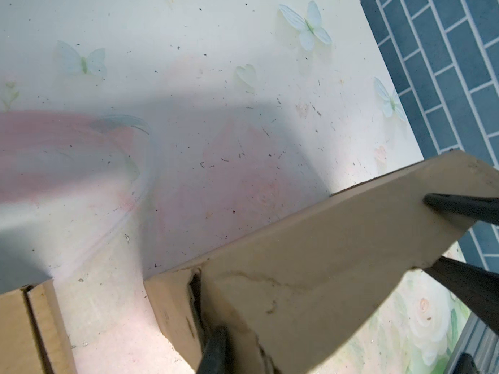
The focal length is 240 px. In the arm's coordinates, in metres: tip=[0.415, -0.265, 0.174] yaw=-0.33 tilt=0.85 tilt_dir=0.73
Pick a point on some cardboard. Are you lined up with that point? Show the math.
Cardboard: at (292, 285)
Going straight down, the gripper lands at: (236, 337)
Offset right in the picture ≈ 0.013 m
Offset up in the picture ≈ 0.018 m
Picture right, in the arm's axes = (cos(yaw), sin(yaw)) = (cos(-0.33), sin(-0.33)) = (0.946, -0.324)
Picture up, in the arm's axes = (-sin(yaw), cos(yaw)) = (0.324, 0.946)
Move = offset right · picture right + offset up · picture up = 0.013 · (0.946, -0.324) + 0.018 · (0.324, 0.946) = (0.018, 0.013) m
Goal = tip + move = (0.415, -0.265) + (0.018, 0.013) = (0.433, -0.252) m
Length of the move = √(0.018² + 0.013²) = 0.022 m
Lined up (within 0.02 m)? 0.022 ≥ 0.02, so no
